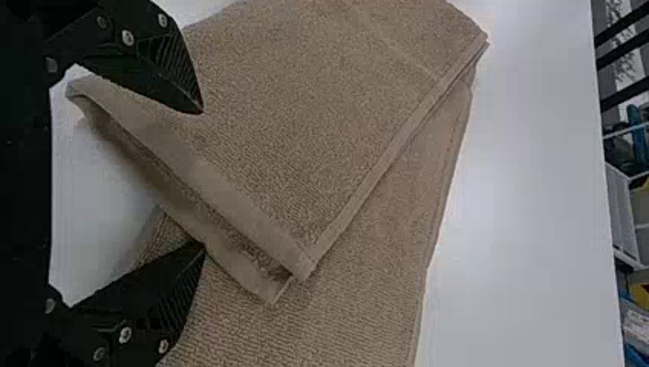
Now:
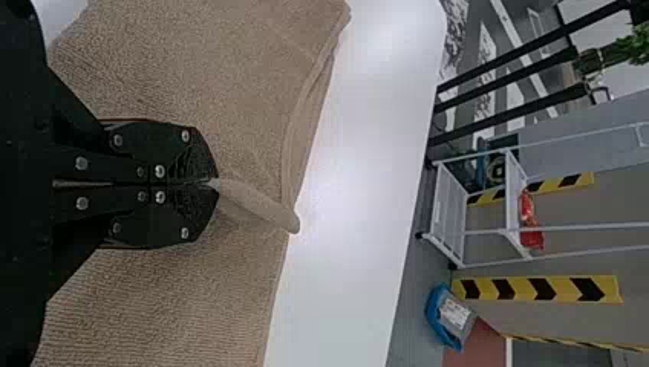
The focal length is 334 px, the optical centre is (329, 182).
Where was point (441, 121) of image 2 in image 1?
hidden
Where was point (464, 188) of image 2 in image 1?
[622, 172]
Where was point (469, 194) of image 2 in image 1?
[630, 178]
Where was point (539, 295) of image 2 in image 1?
out of view
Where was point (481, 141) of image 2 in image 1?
[633, 110]
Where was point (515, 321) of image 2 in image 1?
out of view
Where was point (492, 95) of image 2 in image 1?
[636, 52]
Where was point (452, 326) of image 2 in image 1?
[644, 345]
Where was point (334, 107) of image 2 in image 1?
[491, 125]
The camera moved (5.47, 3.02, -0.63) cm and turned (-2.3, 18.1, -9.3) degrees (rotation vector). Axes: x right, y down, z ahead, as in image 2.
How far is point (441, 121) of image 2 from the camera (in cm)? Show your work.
Same point in image 1: hidden, so can't triangulate
Depth ≈ 241.9 cm
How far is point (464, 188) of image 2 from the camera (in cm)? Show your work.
Same point in image 1: (622, 172)
Lens distortion: small
With the camera's turn undone = (622, 172) rotated by (2.3, -18.1, 9.3) degrees = (471, 193)
Parallax in x = 471 - 464 = 7 px, too small to triangulate
Depth ≈ 241.9 cm
